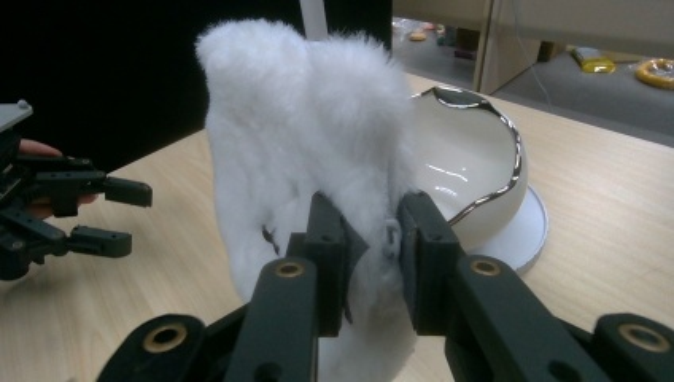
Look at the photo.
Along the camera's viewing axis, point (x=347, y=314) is 3.5 inches out.
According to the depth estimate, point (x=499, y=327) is 2.1 inches from the camera.
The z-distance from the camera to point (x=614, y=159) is 14.4 inches.
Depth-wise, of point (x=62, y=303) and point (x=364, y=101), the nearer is point (x=364, y=101).
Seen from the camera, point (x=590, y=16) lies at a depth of 50.7 inches.
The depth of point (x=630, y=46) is 50.4 inches.
